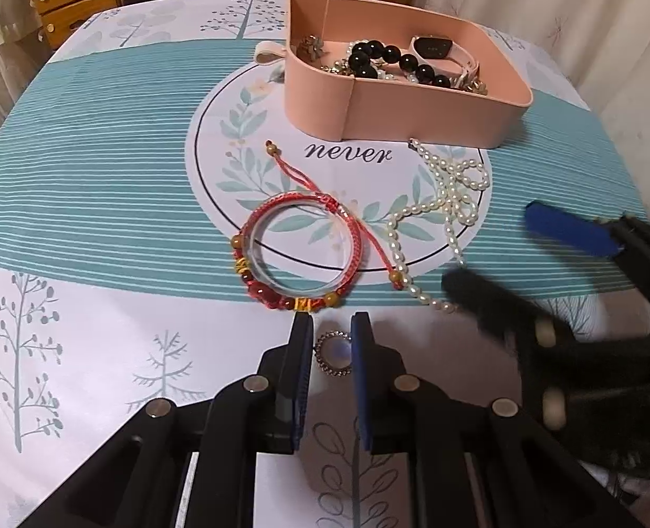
**At what distance from the camera does the spot at [275, 277] appear?**
15.2 centimeters

**Need to know the nearer one: the spot at [328, 419] or the spot at [184, 430].**
the spot at [184, 430]

**Give an estimate of the distance between the spot at [184, 430] and the spot at [136, 116].**
21.0 centimeters

**What's the camera depth reading for the spot at [324, 445]?**
12.3 centimeters

**Estimate the real-world distance between the spot at [275, 277] and the spot at [483, 260].**
11.4 centimeters

